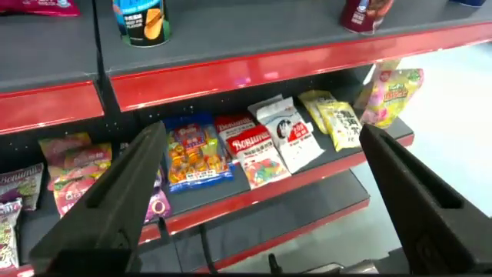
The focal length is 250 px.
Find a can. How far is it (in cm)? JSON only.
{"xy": [142, 16], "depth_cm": 28.9}
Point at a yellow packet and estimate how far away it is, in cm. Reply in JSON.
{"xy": [344, 127], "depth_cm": 81.7}
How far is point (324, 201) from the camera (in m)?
1.142
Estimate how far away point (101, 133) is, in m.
0.683
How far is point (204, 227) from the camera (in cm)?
96.2
